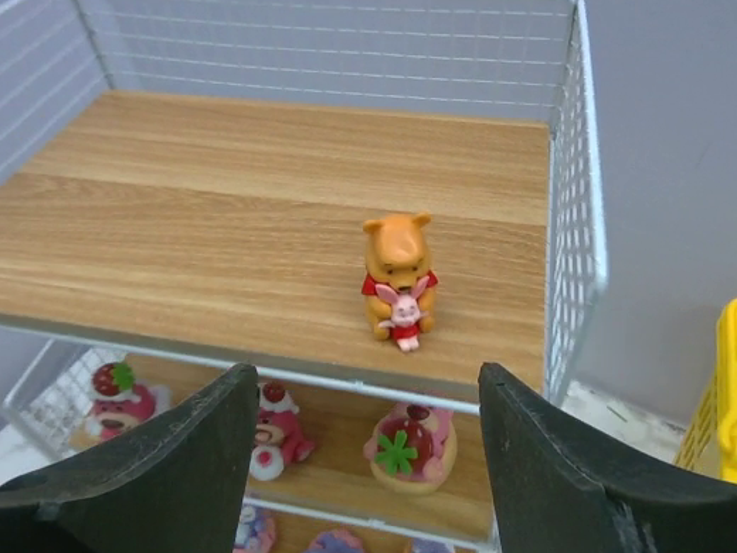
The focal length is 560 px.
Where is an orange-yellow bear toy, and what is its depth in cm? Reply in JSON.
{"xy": [400, 260], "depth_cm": 19.3}
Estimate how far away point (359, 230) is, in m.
0.265
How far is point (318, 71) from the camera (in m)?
0.330
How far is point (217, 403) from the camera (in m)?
0.112
